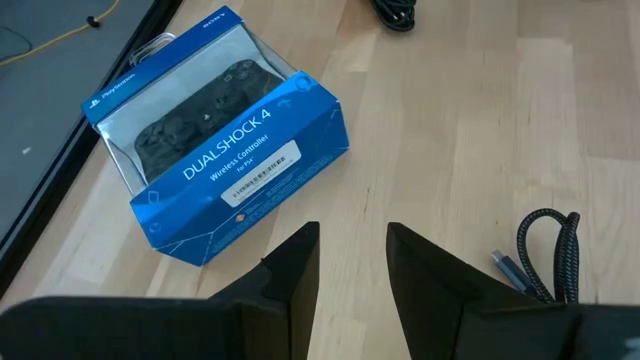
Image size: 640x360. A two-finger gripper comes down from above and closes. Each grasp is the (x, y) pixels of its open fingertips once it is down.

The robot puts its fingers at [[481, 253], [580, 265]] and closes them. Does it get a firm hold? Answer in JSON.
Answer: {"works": true}

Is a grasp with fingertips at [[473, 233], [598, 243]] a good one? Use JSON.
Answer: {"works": true}

